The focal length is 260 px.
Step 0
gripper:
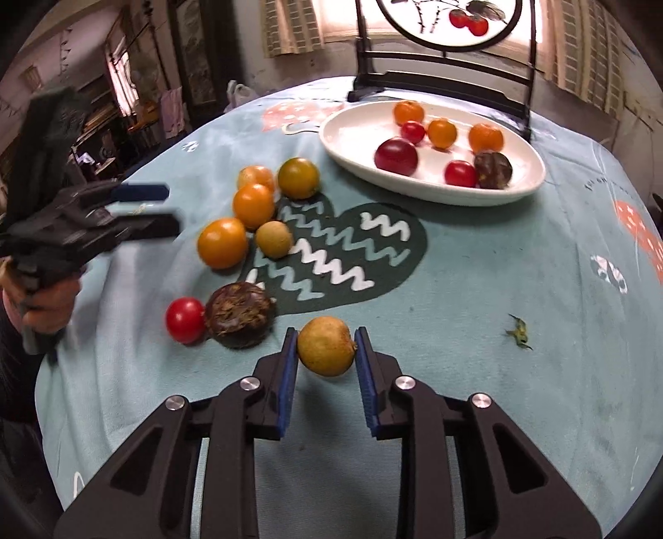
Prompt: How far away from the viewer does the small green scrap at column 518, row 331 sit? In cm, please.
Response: 11.8

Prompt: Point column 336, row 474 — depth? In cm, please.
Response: 9.1

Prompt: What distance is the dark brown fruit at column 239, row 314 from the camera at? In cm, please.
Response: 13.4

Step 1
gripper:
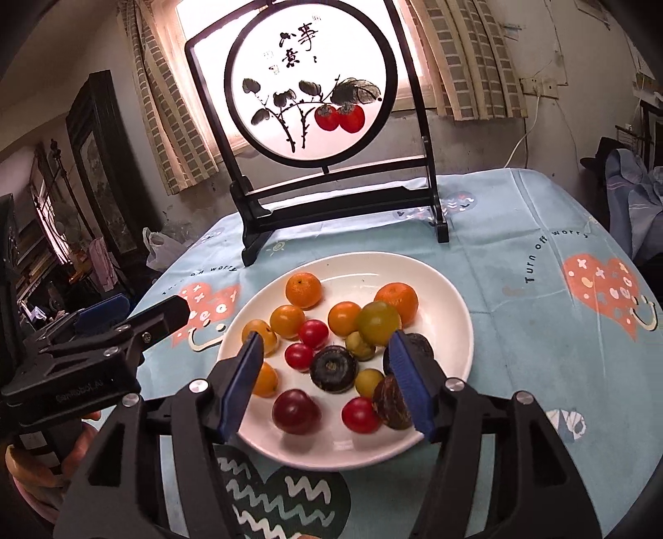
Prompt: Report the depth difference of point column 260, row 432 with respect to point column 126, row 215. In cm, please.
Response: -97.9

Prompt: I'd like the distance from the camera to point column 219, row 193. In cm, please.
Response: 120.1

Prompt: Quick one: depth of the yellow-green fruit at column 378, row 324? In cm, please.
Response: 20.9

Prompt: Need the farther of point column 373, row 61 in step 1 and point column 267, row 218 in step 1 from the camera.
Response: point column 267, row 218 in step 1

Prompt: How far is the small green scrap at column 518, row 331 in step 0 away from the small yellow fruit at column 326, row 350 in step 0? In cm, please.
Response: 11.5

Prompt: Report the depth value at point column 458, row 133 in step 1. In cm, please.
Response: 77.9

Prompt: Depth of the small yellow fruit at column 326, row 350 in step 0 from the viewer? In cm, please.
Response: 10.5

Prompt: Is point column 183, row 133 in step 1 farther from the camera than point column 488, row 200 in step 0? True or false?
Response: True

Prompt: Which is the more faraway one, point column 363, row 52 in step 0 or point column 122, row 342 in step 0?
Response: point column 363, row 52 in step 0

